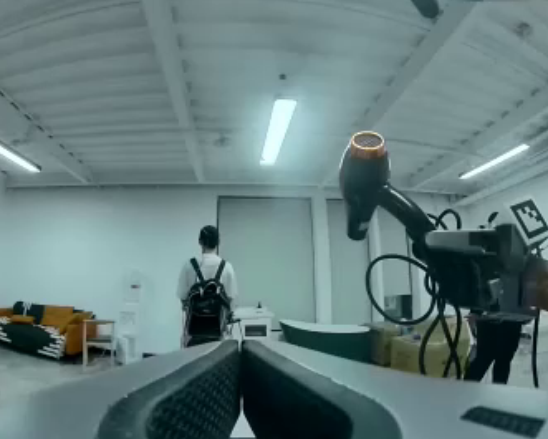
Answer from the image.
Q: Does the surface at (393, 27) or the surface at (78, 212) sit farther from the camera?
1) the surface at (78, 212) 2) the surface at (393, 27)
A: 1)
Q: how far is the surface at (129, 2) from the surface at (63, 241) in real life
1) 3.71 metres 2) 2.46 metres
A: 1)
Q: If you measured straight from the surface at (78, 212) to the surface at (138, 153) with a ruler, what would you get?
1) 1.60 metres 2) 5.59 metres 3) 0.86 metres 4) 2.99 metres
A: 1)
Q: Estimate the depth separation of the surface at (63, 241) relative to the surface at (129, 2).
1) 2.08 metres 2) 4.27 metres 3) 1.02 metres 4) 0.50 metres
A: 1)
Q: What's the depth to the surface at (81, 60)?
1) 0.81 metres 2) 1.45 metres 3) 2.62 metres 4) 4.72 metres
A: 2)
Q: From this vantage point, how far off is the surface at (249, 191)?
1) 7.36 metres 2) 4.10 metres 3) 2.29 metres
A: 2)
